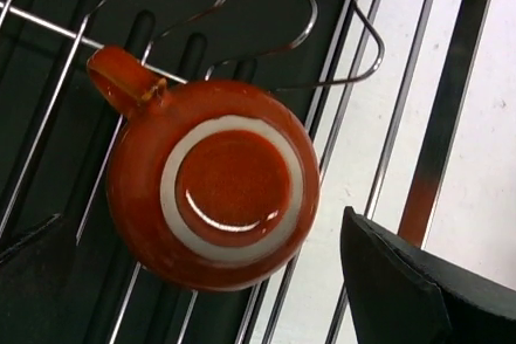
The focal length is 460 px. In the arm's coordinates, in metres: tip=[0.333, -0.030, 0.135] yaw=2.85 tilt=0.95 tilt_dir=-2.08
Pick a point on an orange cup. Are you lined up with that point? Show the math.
Orange cup: at (212, 183)
Going straight down, the gripper lands at: (200, 249)
Gap right in the picture ≈ 0.003 m
Gap up in the picture ≈ 0.022 m
Picture right, in the arm's axes = (cos(yaw), sin(yaw)) = (cos(2.85), sin(2.85)) = (-0.958, 0.287)
Picture up, in the arm's axes = (-sin(yaw), cos(yaw)) = (-0.287, -0.958)
Move = gap right * picture right + gap up * picture up = 0.003 * (-0.958, 0.287) + 0.022 * (-0.287, -0.958) = (-0.009, -0.020) m
Goal = tip + move = (0.333, -0.030) + (-0.009, -0.020) = (0.324, -0.050) m
Length of the move = sqrt((-0.009)^2 + (-0.020)^2) = 0.022 m
Lined up (within 0.02 m)? 0.022 >= 0.02, so no
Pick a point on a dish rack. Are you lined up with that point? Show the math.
Dish rack: at (461, 42)
Going straight down, the gripper lands at: (200, 249)
Gap right in the picture ≈ 0.089 m
Gap up in the picture ≈ 0.073 m
Picture right, in the arm's axes = (cos(yaw), sin(yaw)) = (cos(2.85), sin(2.85)) = (-0.958, 0.287)
Picture up, in the arm's axes = (-sin(yaw), cos(yaw)) = (-0.287, -0.958)
Move = gap right * picture right + gap up * picture up = 0.089 * (-0.958, 0.287) + 0.073 * (-0.287, -0.958) = (-0.106, -0.044) m
Goal = tip + move = (0.333, -0.030) + (-0.106, -0.044) = (0.227, -0.074) m
Length of the move = sqrt((-0.106)^2 + (-0.044)^2) = 0.115 m
Lined up (within 0.02 m)? 0.115 >= 0.02, so no
